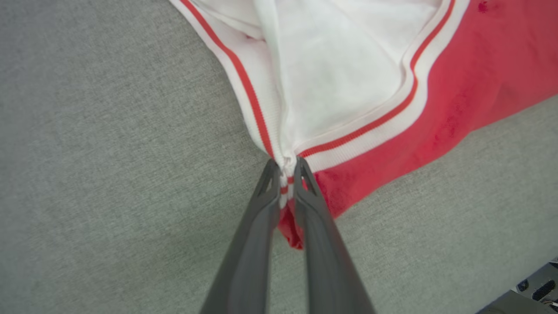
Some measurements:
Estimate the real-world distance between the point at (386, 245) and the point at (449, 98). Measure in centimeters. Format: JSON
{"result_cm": 9.6}
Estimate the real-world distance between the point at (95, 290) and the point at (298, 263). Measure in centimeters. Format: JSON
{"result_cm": 12.4}
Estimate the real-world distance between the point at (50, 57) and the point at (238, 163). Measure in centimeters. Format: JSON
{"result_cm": 12.8}
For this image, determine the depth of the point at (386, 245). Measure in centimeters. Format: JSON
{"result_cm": 13.2}
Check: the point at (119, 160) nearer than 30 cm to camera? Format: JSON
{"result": true}
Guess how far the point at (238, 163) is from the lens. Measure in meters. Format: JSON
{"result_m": 0.121}
